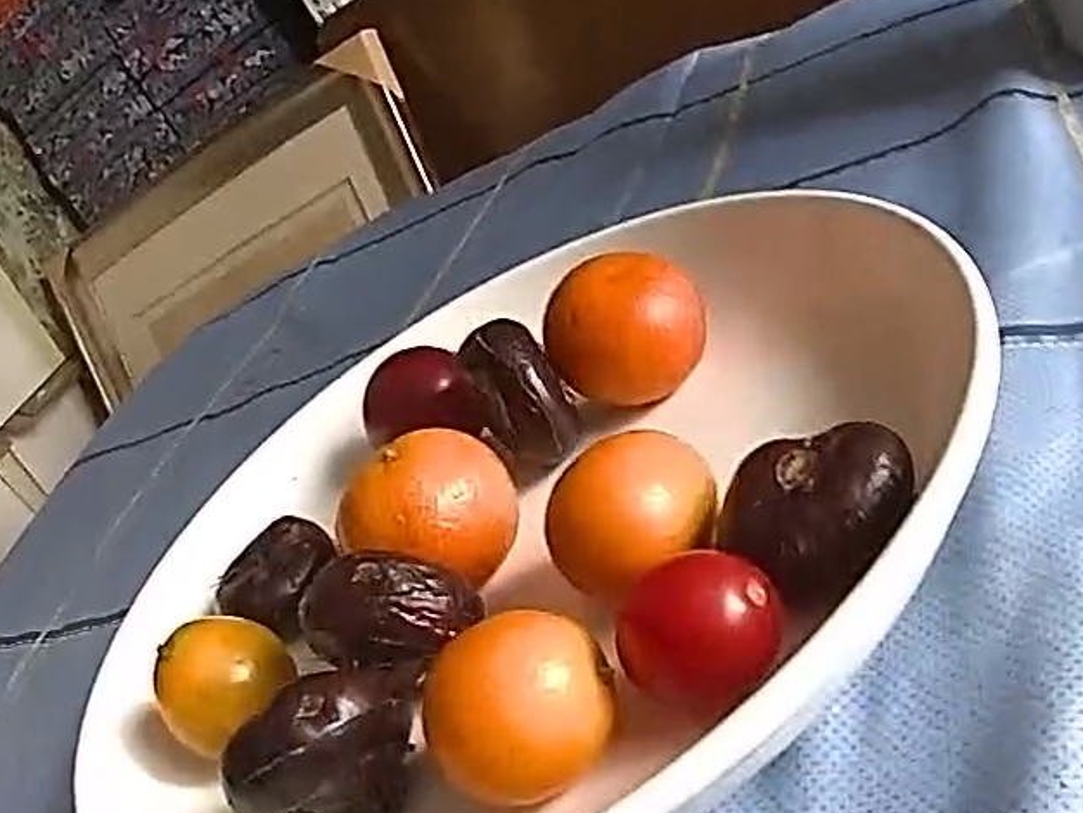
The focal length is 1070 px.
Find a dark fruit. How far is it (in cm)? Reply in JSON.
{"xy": [813, 511], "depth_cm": 19.8}
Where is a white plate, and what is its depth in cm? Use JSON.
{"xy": [841, 307], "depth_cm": 27.7}
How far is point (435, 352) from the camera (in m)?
0.322
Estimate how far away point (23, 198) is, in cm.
141.5
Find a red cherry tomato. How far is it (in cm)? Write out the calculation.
Pixel: (698, 627)
Endpoints: (639, 685), (763, 574)
Span in pixels = √((763 − 639)² + (685 − 574)²) = 166 px
True span ≈ 3.0 cm
Depth = focal length × true span / span in pixels = 1070 × 3.0 / 166 = 19.3 cm
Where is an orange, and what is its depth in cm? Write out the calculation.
Pixel: (516, 697)
Endpoints: (519, 611), (519, 805)
Span in pixels = 805 − 611 = 194 px
True span ≈ 3.6 cm
Depth = focal length × true span / span in pixels = 1070 × 3.6 / 194 = 19.9 cm
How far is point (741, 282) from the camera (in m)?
0.311
